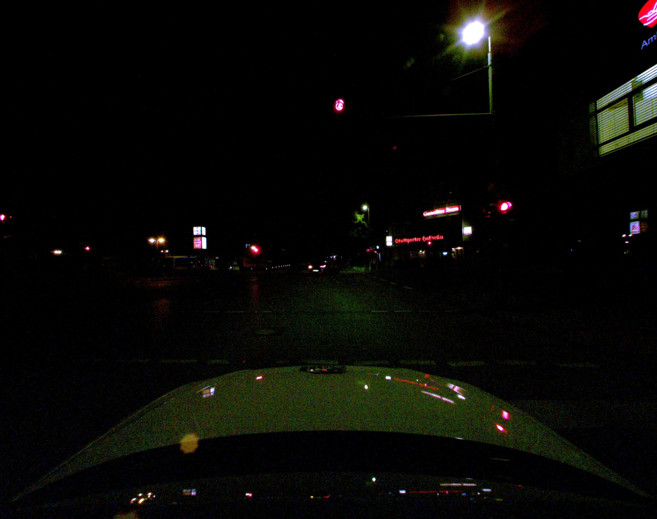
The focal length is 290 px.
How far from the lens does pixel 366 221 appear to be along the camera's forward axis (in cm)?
4069

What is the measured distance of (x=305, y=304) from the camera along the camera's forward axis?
968 cm

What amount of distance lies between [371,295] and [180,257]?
4743 centimetres

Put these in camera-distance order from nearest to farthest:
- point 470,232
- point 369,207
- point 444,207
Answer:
point 470,232, point 444,207, point 369,207

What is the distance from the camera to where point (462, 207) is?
33.3 meters

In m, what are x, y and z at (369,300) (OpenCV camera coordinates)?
(1.49, 1.49, 10.58)

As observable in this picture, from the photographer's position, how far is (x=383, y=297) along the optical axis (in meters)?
11.5

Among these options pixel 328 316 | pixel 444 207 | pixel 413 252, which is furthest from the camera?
pixel 413 252

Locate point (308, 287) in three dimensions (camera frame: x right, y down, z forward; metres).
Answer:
(-1.10, 1.50, 15.47)

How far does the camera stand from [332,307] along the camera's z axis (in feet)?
29.5

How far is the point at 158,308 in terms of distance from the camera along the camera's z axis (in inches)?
375

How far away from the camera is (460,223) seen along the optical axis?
33.6 metres

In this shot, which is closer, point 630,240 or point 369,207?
point 630,240

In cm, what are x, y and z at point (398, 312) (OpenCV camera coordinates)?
(200, 148, 826)

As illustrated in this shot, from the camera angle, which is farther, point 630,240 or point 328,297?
point 630,240

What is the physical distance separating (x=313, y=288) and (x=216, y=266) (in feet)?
141

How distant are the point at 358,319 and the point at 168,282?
20554 mm

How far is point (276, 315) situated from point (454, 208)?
1238 inches

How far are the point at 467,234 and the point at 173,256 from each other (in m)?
45.7

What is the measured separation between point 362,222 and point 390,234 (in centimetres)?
762

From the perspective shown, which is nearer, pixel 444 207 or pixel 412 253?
pixel 444 207

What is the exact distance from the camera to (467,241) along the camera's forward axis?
34.8m

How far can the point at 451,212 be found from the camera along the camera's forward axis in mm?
34422
